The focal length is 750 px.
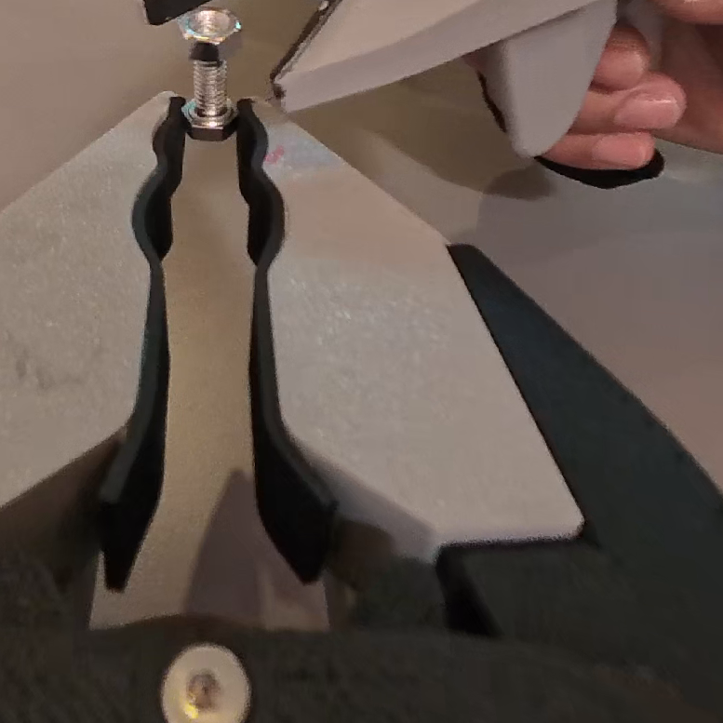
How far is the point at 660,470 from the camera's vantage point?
3.15 inches

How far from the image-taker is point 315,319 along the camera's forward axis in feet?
0.283

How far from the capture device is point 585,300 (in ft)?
0.825

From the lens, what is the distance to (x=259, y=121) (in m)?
0.114

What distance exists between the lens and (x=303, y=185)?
0.103 meters

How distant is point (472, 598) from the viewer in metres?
0.069

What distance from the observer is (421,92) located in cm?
28.4

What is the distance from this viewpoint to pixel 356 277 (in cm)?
9.2
